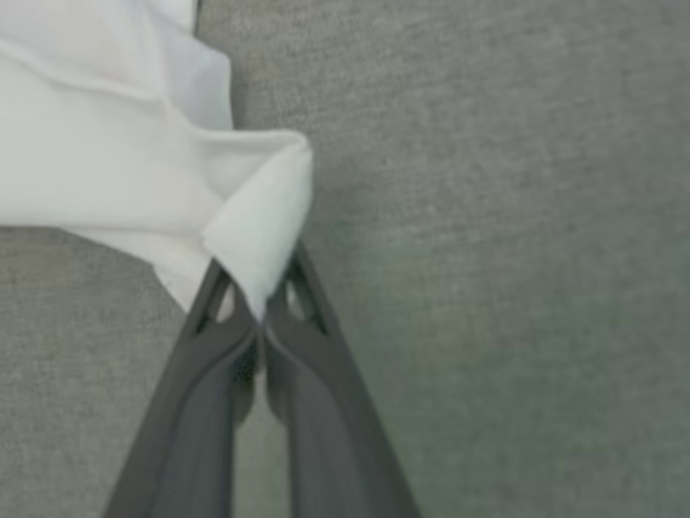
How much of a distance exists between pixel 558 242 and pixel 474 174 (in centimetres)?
2.1

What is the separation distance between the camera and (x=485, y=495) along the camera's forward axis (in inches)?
5.07

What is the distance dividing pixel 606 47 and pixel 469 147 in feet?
0.109

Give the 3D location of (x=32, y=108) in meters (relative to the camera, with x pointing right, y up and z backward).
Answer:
(-0.072, 0.035, -0.125)

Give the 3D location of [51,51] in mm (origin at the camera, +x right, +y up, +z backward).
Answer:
(-72, 51, -134)

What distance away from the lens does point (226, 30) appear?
0.450ft

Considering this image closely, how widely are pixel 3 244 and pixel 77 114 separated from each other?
4.5 cm

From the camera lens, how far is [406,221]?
0.425ft

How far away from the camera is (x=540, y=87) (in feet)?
0.417

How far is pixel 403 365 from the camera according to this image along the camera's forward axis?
13.1 cm

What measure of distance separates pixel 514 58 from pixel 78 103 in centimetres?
9.6

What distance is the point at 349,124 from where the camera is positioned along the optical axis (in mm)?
132

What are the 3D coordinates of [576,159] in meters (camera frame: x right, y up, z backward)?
(0.046, 0.021, -0.126)

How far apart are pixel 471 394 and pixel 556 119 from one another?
59 millimetres

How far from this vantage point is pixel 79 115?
12.4 cm

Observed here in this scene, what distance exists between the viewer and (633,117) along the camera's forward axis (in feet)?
0.409

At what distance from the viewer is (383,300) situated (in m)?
0.129

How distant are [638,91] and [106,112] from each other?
0.363 feet
